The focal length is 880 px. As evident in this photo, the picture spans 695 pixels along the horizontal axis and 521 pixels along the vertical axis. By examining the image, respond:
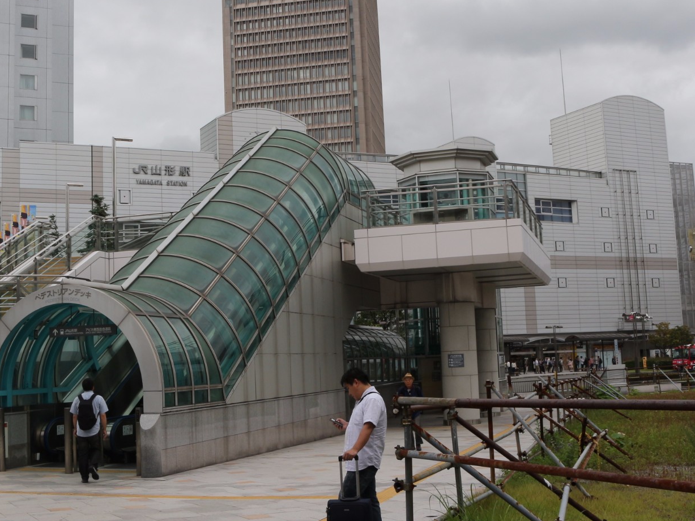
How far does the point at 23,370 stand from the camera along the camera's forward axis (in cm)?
1691

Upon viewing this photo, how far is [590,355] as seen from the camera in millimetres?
76380

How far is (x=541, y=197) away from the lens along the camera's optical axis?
74.9 meters

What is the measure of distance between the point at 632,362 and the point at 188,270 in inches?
2478

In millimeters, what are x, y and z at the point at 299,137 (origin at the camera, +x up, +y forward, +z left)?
(3504, 25024, 1358)

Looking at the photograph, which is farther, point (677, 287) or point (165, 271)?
point (677, 287)

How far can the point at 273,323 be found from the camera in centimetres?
1961

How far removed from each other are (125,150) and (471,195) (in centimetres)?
4037

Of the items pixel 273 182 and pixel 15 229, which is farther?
pixel 15 229

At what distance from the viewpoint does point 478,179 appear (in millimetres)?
26102

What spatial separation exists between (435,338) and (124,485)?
71.2 feet

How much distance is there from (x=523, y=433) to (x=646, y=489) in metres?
7.68

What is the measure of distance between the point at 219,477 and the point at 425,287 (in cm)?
1385

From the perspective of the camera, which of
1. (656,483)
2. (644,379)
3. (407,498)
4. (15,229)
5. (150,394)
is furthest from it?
(644,379)

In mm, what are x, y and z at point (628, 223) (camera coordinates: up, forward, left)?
(3195, 78970, -24087)

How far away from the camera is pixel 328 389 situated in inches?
926

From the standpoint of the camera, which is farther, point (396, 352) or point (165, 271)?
point (396, 352)

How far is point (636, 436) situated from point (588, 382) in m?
11.3

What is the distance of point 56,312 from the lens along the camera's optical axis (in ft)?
53.5

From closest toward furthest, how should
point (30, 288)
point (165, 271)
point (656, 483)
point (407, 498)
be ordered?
point (656, 483), point (407, 498), point (165, 271), point (30, 288)

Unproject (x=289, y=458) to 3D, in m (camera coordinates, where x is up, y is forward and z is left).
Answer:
(-3.95, 17.65, 1.16)

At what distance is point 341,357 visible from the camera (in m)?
25.0

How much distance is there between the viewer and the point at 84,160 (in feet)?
192
